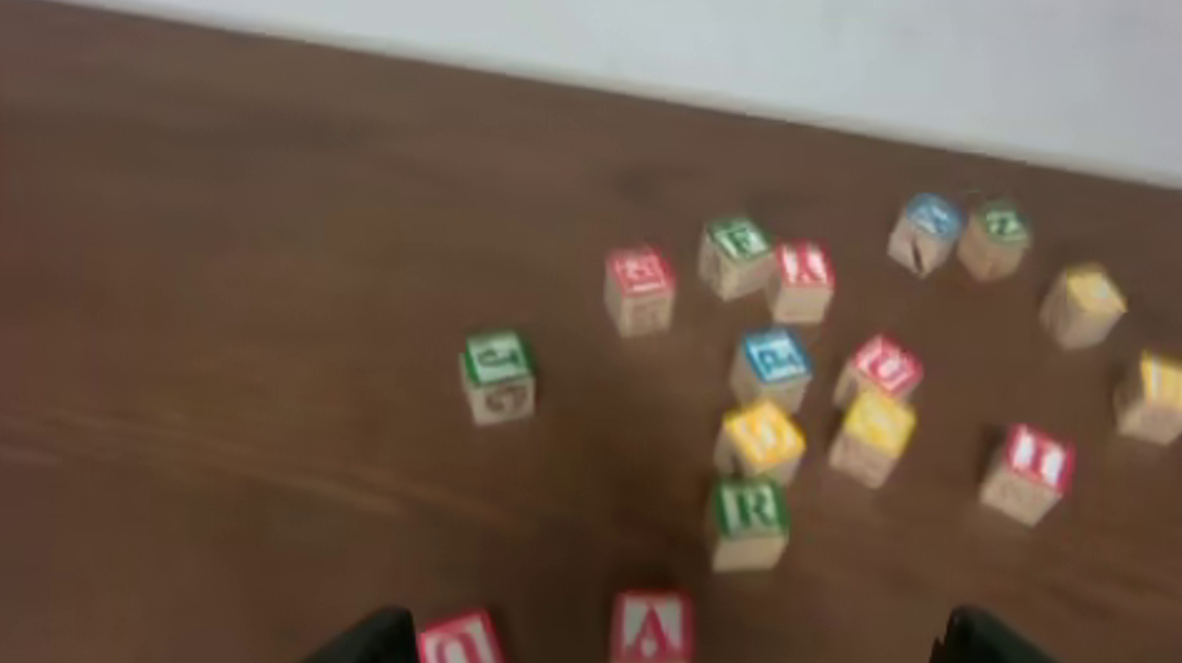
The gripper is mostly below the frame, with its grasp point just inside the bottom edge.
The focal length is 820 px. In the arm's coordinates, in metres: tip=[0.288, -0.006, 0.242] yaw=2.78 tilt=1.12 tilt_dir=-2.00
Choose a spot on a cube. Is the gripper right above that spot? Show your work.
Cube: pixel (647, 639)
Where the gripper would land: below the image
Error right in the image ≈ 0.023 m
Error up in the image ≈ 0.079 m
Image right, in the arm's axes = (cos(yaw), sin(yaw)) = (cos(2.78), sin(2.78)) = (-0.935, 0.354)
Image up, in the arm's axes = (-sin(yaw), cos(yaw)) = (-0.354, -0.935)
Move = error right × image right + error up × image up = 0.023 × (-0.935, 0.354) + 0.079 × (-0.354, -0.935) = (-0.049, -0.066) m
New position = tip + move = (0.288, -0.006) + (-0.049, -0.066) = (0.239, -0.072) m
Length of the move = √((-0.049)² + (-0.066)²) = 0.082 m
Lined up (within 0.02 m)? 0.082 ≥ 0.02, so no
